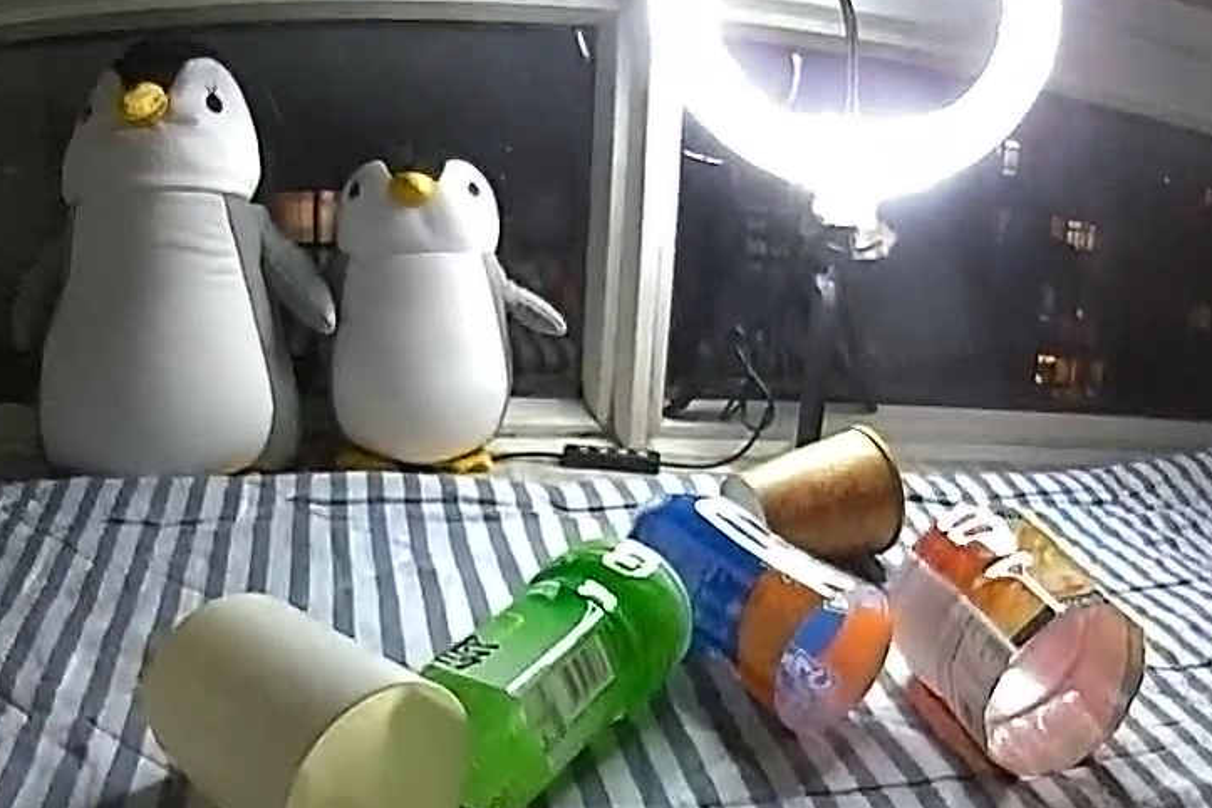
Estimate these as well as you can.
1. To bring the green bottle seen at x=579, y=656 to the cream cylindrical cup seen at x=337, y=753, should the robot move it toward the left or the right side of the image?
Left.
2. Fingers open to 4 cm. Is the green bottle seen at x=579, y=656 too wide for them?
Yep.
